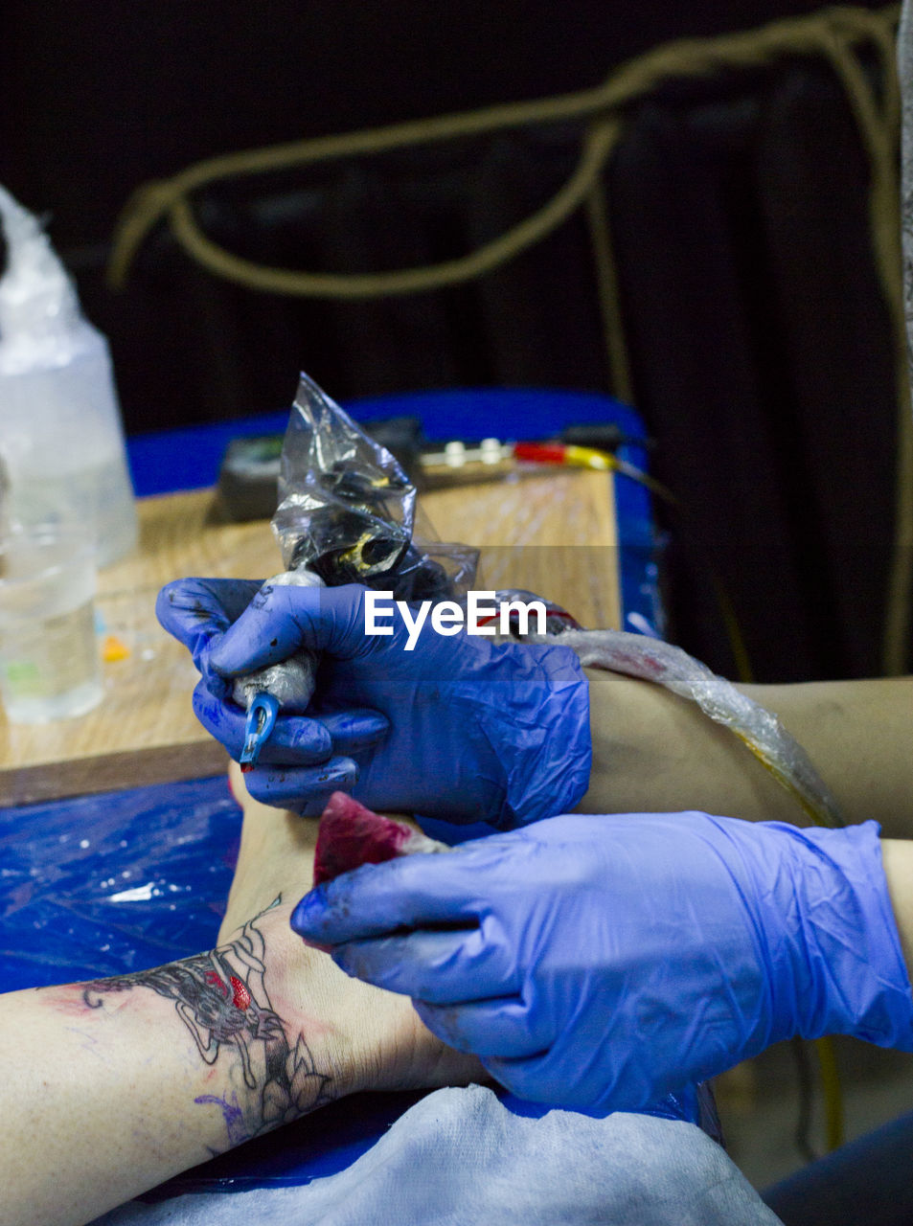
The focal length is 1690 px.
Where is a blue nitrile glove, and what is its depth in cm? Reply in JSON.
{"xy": [422, 697], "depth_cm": 57.9}
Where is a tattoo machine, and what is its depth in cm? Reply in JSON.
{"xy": [338, 543], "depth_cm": 58.6}
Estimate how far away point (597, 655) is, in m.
0.62
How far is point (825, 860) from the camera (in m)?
0.51
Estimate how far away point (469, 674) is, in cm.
58.0
